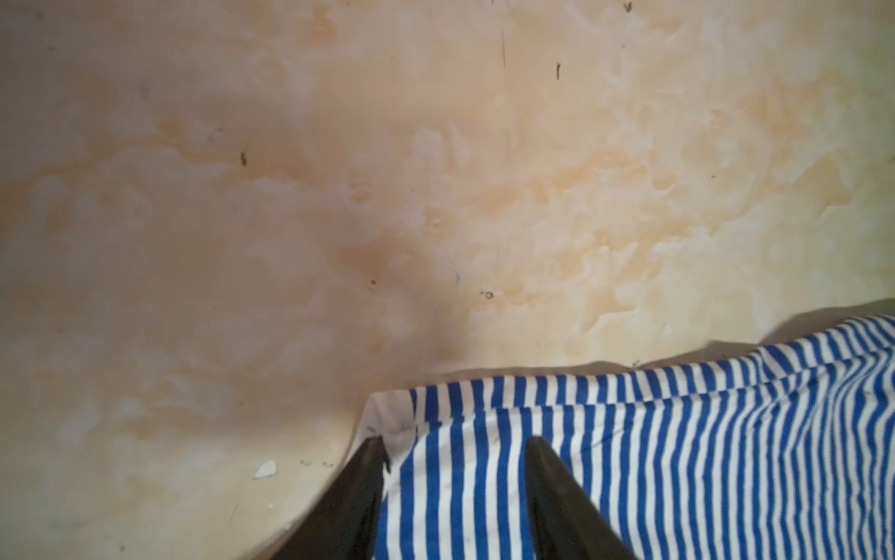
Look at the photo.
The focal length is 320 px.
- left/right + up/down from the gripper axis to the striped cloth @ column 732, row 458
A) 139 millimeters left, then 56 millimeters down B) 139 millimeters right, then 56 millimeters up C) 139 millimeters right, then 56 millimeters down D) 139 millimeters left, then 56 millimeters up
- C
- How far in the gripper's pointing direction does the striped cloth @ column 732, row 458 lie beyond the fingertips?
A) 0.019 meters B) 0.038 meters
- B
